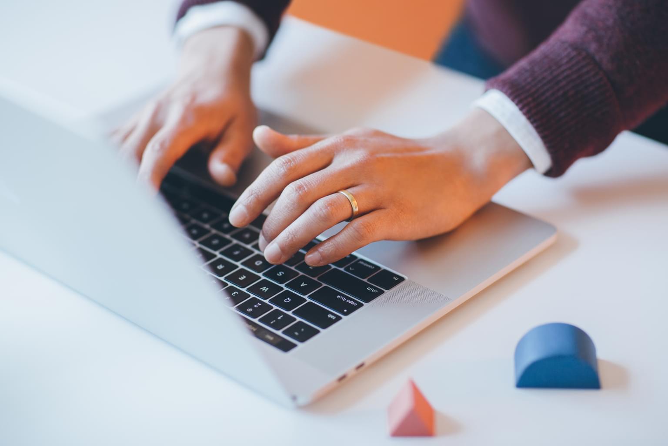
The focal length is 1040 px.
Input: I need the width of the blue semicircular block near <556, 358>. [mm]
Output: 46 millimeters
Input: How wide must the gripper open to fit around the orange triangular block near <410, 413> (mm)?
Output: 29 millimeters
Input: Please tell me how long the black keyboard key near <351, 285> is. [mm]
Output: 38 millimeters
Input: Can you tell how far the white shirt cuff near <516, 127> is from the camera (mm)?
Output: 762 millimeters
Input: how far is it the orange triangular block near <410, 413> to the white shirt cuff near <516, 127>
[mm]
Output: 283 millimeters
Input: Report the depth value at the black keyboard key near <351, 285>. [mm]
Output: 658 millimeters
